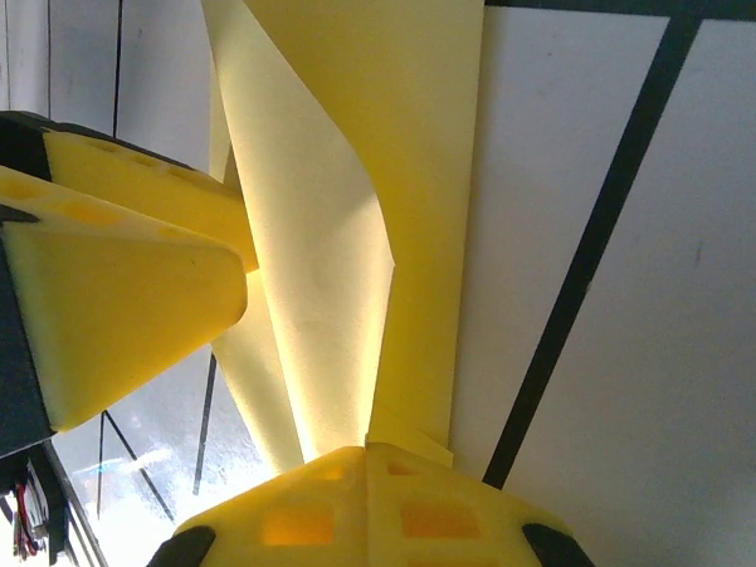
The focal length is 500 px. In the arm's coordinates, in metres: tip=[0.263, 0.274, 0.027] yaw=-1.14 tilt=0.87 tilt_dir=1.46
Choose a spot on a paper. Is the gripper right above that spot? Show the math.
Paper: pixel (330, 234)
Going straight down, the gripper lands at: (416, 449)
Gap right in the picture: about -0.005 m
Gap up in the picture: about 0.045 m
Picture right, in the arm's axes = (cos(yaw), sin(yaw)) = (cos(-1.14), sin(-1.14)) = (0.418, -0.909)
Picture up, in the arm's axes = (-sin(yaw), cos(yaw)) = (0.909, 0.418)
Move = gap right * picture right + gap up * picture up = -0.005 * (0.418, -0.909) + 0.045 * (0.909, 0.418) = (0.039, 0.023) m
Goal = tip + move = (0.263, 0.274) + (0.039, 0.023) = (0.302, 0.297) m
Length of the move = sqrt(0.039^2 + 0.023^2) = 0.045 m
Lined up (within 0.02 m)? 0.045 >= 0.02, so no
